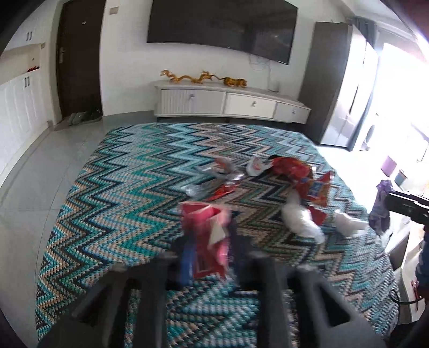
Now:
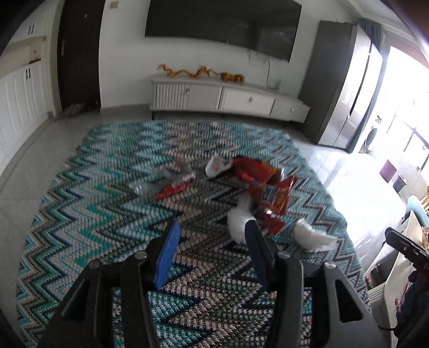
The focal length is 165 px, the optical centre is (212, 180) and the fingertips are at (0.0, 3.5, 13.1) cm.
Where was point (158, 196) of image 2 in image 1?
[213, 197]
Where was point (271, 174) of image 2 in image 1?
[309, 171]
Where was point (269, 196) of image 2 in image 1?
[315, 191]
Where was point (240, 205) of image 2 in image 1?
[292, 200]
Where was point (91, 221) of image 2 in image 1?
[135, 231]
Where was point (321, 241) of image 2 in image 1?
[357, 226]
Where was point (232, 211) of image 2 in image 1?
[287, 207]
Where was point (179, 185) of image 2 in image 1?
[232, 184]
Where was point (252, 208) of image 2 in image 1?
[301, 202]
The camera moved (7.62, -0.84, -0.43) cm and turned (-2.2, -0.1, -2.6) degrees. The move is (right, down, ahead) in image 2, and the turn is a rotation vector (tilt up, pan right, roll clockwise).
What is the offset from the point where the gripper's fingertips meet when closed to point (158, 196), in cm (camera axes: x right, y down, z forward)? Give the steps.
Match in image 1: (213, 197)
Lens distortion: small
Without the rotation = (213, 197) rotated by (2.2, 0.1, 2.6) degrees = (213, 191)
Parallax in x = 213 - 158 = 55 px
Pixels from centre = 213 - 212 = 1 px
Depth = (focal length * move right - pixels from centre * move ahead) / parallax = (165 * 7.62 - 1 * (-0.43)) / 55 = (1257.3 - (-0.43)) / 55 = 1257.73 / 55 = 22.9 cm
Right of the camera: about -7.7 cm
Down from the camera: about 2.4 cm
Offset = (right, down, depth) - fingertips = (-7.7, 2.4, 22.9) - (0.0, 3.5, 13.1) = (-7.7, -1.1, 9.8) cm
If I closed now, would that point be between the fingertips? no
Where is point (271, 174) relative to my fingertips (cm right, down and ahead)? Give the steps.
Match in image 1: (309, 171)
Lens distortion: too large to triangulate
Depth: about 27.1 cm
Right of the camera: about 10.2 cm
Down from the camera: about -1.0 cm
Offset = (right, down, depth) - fingertips = (10.2, -1.0, 27.1) - (0.0, 3.5, 13.1) = (10.2, -4.5, 14.0) cm
If I closed now, would that point be between the fingertips? no
